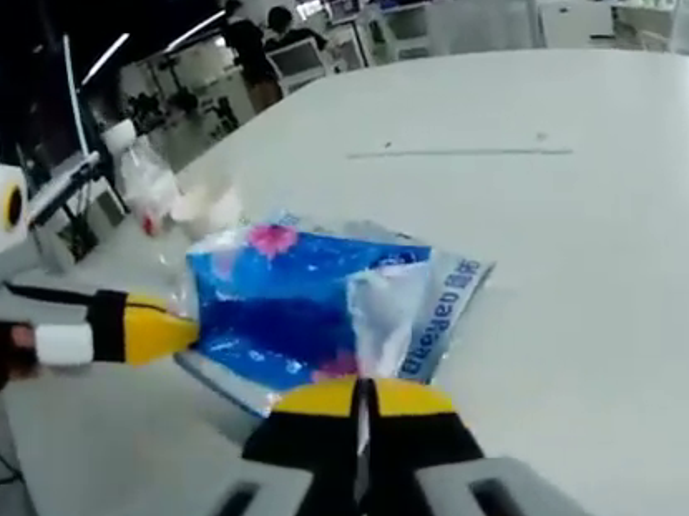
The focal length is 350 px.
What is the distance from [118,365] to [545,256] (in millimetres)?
390

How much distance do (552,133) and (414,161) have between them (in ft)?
0.580

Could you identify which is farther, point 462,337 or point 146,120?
point 146,120

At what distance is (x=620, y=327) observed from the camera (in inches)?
6.27

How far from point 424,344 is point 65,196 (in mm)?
660

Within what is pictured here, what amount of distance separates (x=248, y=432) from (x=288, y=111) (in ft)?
2.524

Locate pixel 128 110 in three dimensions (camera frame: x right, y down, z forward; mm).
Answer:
(-3578, -2303, 4515)

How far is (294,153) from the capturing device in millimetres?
542

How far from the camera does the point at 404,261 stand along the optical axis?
0.169m

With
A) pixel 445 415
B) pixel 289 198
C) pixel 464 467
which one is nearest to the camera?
pixel 464 467

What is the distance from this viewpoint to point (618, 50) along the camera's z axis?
0.538 m

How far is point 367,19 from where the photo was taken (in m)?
2.971

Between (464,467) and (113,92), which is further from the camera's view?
(113,92)

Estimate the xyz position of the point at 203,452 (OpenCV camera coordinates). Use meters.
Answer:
(-0.094, 0.131, 0.192)

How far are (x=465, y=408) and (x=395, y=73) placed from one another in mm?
829

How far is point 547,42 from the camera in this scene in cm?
200.4

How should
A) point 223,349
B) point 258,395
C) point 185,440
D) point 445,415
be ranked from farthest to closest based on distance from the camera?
point 185,440, point 223,349, point 258,395, point 445,415

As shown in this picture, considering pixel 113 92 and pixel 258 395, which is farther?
pixel 113 92

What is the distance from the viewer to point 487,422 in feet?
0.518

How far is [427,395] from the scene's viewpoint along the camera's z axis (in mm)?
97

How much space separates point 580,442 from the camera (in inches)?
4.99

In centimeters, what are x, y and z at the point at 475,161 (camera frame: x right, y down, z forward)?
(14.3, -10.3, 34.9)

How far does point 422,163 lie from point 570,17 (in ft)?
9.197
